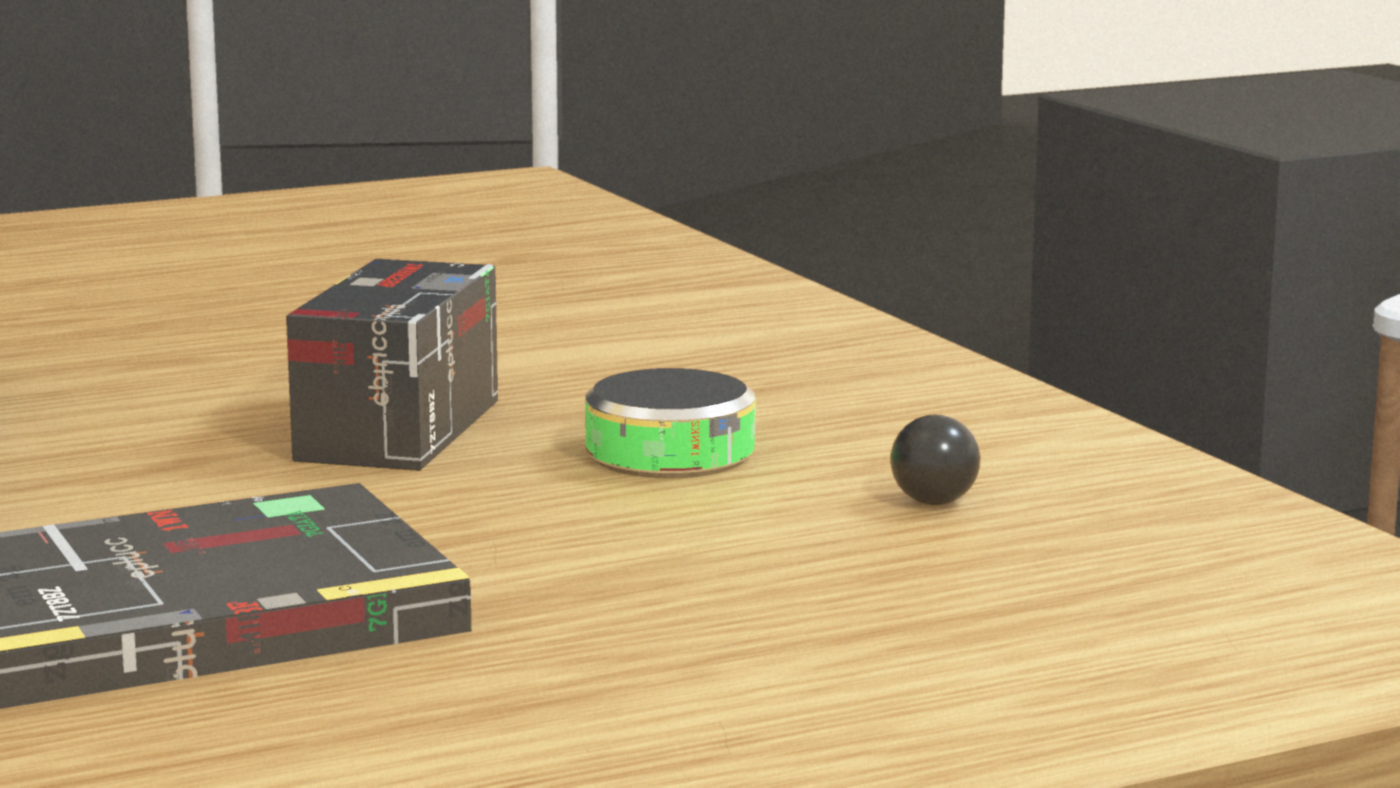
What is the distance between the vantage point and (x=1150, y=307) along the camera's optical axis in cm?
353.6

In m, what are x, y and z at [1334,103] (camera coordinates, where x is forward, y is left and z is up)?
(3.646, -0.880, 0.403)

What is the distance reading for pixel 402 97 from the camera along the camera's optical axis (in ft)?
9.715

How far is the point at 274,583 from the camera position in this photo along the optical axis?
3.516 feet

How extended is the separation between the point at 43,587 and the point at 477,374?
1.162 feet

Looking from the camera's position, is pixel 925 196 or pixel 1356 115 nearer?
pixel 1356 115

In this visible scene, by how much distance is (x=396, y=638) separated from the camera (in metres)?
1.070

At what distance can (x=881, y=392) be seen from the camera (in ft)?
4.705

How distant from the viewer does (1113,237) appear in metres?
3.595

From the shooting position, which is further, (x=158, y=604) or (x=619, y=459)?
(x=619, y=459)

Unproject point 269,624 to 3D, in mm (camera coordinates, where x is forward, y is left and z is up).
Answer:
(1044, 171, -92)

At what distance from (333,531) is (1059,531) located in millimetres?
332

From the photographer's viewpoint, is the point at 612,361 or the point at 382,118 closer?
the point at 612,361

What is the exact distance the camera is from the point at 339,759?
960 millimetres

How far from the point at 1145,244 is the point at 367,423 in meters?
2.371

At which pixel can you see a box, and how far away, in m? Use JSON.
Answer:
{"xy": [392, 363], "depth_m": 1.283}

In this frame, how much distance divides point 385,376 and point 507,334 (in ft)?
0.894

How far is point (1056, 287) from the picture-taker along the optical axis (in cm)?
373.7
